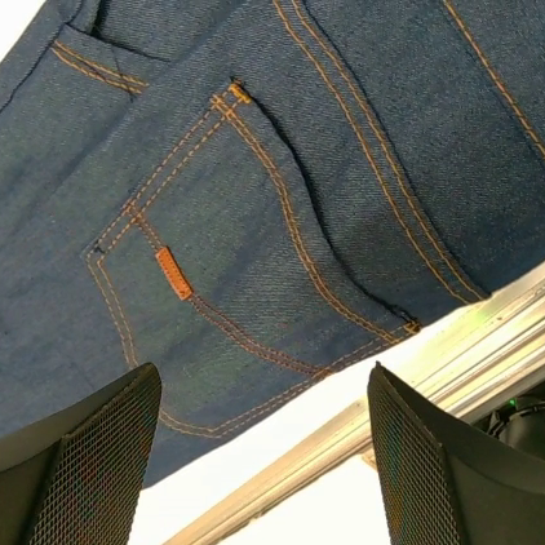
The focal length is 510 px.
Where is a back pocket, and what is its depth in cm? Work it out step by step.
Location: (224, 284)
Edge pixels: (149, 175), (301, 390)
Size in pixels = √((301 - 149)² + (390 - 175)²) = 263 px
Physical size ≈ 13.5 cm
Distance from the camera = focal length · physical size / size in pixels = 510 · 13.5 / 263 = 26.2 cm
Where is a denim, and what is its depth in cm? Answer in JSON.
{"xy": [235, 194], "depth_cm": 24.3}
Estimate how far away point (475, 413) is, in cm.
29.5
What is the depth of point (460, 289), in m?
0.24
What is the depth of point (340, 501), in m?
0.37
